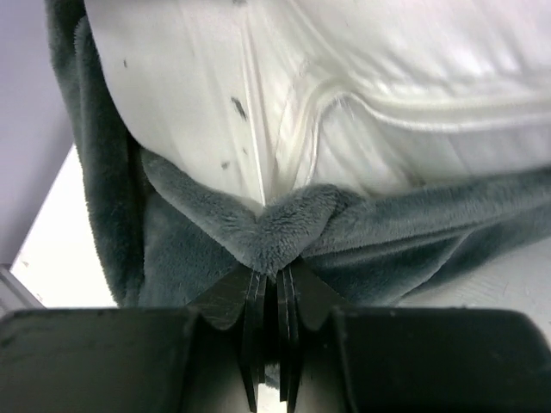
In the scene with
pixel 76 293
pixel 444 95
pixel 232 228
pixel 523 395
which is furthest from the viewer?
pixel 76 293

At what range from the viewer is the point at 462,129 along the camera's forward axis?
200 millimetres

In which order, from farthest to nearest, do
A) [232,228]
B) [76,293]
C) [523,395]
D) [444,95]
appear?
[76,293]
[444,95]
[232,228]
[523,395]

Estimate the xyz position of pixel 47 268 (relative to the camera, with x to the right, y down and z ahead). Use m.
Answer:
(-0.336, 0.095, 0.499)

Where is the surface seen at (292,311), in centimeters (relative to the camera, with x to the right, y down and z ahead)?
(0.4, 2.5, 8.0)

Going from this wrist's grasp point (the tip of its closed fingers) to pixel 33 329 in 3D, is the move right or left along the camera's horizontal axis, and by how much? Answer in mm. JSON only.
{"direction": "left", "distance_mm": 20}

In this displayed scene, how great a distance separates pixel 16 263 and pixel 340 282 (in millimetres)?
585

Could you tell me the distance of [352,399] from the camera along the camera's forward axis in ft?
0.103

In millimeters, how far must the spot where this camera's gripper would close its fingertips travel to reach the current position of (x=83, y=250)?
424

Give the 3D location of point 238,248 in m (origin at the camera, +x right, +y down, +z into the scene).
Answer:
(-0.012, 0.014, 0.114)

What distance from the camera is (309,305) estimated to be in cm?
7.9

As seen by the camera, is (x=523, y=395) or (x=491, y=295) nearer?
(x=523, y=395)

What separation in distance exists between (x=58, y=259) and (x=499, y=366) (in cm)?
57.7

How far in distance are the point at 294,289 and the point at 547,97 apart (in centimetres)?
20.6

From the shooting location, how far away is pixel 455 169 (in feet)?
0.675

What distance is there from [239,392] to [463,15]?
22.4cm

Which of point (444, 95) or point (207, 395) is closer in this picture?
point (207, 395)

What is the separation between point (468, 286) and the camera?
26.2 centimetres

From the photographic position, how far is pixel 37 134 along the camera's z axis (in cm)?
52.7

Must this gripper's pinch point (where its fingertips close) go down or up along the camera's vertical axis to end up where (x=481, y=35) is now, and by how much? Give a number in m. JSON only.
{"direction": "up", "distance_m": 0.118}

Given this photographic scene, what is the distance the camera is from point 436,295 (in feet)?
0.848

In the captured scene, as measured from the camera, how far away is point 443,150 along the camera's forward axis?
202mm

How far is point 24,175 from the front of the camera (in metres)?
0.533

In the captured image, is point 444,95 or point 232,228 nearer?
point 232,228

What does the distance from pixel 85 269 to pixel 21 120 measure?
25.0 centimetres

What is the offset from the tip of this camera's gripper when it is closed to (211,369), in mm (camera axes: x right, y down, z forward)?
(-5, 3, -105)

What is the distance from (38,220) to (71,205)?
7.8 cm
